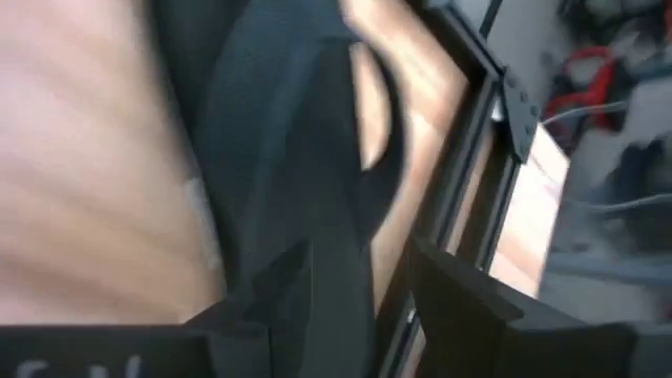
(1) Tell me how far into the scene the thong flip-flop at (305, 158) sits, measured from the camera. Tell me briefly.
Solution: The thong flip-flop at (305, 158) sits 207 millimeters from the camera.
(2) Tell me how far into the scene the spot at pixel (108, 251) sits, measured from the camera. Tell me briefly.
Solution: The spot at pixel (108, 251) sits 152 millimeters from the camera.
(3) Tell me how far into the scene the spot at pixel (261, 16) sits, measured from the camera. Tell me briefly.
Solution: The spot at pixel (261, 16) sits 191 millimeters from the camera.
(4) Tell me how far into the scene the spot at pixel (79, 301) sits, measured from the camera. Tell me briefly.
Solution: The spot at pixel (79, 301) sits 146 millimeters from the camera.
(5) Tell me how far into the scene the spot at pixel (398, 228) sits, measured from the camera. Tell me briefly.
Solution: The spot at pixel (398, 228) sits 254 millimeters from the camera.
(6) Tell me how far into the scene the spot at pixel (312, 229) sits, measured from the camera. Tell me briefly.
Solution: The spot at pixel (312, 229) sits 208 millimeters from the camera.
